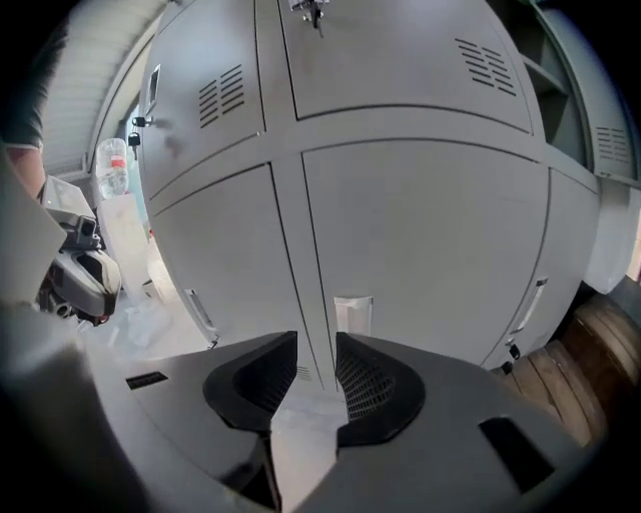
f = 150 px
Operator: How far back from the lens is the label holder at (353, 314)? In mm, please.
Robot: roughly 169 millimeters
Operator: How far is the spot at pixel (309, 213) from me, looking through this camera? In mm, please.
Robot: roughly 136 millimeters
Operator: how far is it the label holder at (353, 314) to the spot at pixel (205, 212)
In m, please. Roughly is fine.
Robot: roughly 0.22 meters
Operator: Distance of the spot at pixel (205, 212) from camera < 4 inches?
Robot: no
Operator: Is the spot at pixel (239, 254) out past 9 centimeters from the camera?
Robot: yes
